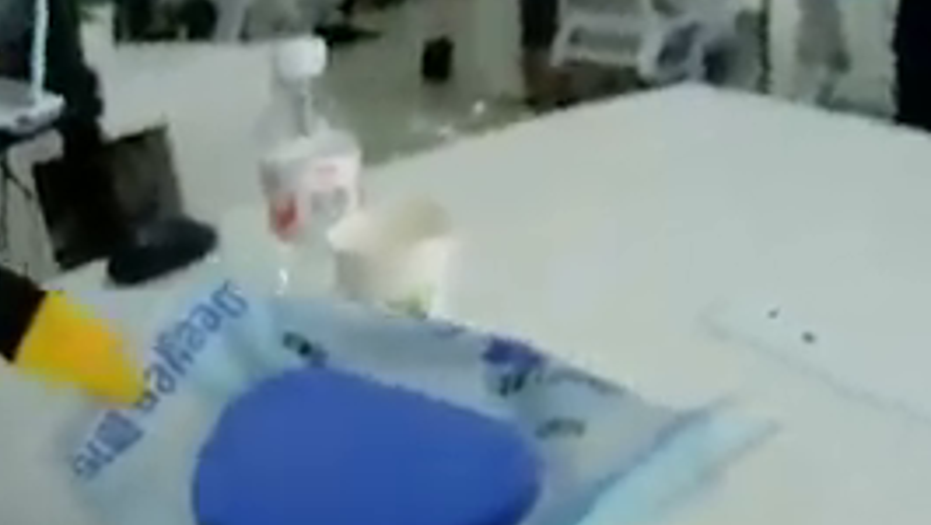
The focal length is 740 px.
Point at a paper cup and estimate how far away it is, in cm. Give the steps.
Location: (393, 250)
Edges: (334, 259), (453, 259)
Size in pixels = 453 - 334 = 119 px
Physical size: about 6.0 cm
Depth = focal length * physical size / size in pixels = 740 * 6.0 / 119 = 37.3 cm
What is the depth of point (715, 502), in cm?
30.1
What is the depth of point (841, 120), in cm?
87.8
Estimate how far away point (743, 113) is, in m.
0.908
